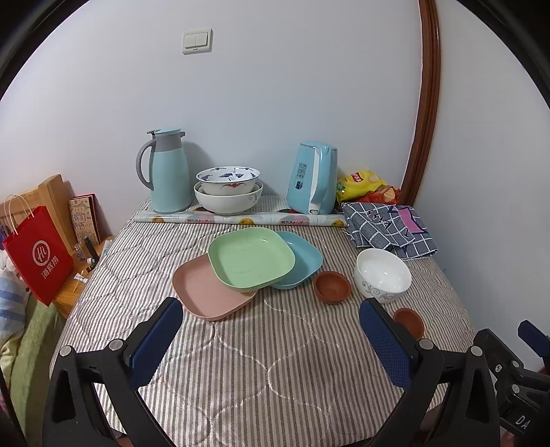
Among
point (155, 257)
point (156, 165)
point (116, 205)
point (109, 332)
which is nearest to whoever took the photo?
point (109, 332)

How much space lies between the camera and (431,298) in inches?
14.90

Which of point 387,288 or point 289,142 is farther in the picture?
point 289,142

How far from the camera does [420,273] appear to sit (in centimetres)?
44.5

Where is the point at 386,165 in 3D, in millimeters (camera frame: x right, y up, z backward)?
(441, 282, -692)

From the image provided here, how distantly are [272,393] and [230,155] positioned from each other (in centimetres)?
64.2

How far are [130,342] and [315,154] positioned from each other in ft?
1.818

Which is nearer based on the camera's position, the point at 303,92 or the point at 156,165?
the point at 156,165

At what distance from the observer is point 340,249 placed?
0.502 m

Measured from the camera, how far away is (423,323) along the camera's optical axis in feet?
0.967

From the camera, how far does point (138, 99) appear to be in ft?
1.568

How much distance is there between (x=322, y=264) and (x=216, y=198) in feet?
0.979

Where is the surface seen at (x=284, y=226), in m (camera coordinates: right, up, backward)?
(0.034, 0.034, -0.562)

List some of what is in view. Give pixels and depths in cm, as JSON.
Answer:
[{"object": "folded checked cloth", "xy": [388, 225], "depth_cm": 52.9}, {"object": "pink plate", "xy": [209, 292], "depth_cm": 36.4}, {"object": "electric kettle", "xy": [314, 178], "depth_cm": 53.6}, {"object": "thermos jug", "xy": [168, 170], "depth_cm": 51.0}, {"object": "blue plate", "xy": [302, 255], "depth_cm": 45.6}, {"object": "green plate", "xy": [251, 257], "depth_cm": 40.6}]

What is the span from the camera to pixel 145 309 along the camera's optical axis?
1.042 feet

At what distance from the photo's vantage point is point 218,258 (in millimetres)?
391

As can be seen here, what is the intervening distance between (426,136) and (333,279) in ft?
2.225

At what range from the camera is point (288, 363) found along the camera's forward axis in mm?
273
